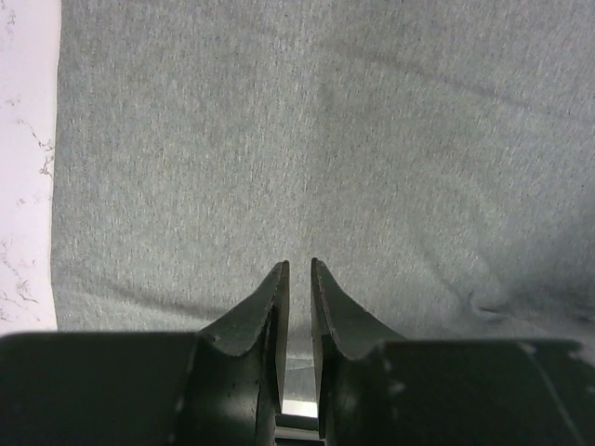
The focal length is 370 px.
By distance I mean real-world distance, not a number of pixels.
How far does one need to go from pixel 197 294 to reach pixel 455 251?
0.21 m

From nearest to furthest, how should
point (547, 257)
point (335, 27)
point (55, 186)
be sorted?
point (335, 27)
point (55, 186)
point (547, 257)

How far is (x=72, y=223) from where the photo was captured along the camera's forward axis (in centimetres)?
26.8

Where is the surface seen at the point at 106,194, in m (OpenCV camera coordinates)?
(-0.142, -0.022, 0.262)

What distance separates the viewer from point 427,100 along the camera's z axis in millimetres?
249

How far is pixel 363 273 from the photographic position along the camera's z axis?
29.5 centimetres

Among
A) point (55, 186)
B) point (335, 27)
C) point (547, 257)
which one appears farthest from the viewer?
point (547, 257)

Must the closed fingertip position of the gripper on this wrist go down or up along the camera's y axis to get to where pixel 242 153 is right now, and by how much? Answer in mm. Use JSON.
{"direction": "up", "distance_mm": 68}

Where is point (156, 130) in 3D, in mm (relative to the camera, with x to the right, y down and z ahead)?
(-100, -64, 247)

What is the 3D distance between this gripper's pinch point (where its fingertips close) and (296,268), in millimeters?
142

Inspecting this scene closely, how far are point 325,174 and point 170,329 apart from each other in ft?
0.60

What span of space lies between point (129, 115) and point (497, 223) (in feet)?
0.93

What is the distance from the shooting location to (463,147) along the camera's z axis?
0.857 ft

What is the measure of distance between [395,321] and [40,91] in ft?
1.03

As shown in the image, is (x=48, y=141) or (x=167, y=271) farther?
(x=167, y=271)

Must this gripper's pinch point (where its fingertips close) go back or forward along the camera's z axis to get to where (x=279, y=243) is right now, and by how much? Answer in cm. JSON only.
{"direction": "forward", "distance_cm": 13.3}

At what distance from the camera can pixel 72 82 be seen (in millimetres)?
234

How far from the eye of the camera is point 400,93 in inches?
9.69

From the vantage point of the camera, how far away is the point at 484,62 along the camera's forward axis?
9.51 inches

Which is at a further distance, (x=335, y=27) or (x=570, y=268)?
(x=570, y=268)

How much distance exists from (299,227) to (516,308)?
0.668 ft

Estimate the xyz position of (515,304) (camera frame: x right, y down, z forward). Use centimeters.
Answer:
(18.3, 6.9, 31.1)

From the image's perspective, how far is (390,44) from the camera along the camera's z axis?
0.771 feet

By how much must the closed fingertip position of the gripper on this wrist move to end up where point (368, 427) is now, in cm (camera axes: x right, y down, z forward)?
(1.0, 0.8, -10.3)

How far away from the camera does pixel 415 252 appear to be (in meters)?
0.29

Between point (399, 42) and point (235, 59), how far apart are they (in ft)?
0.35
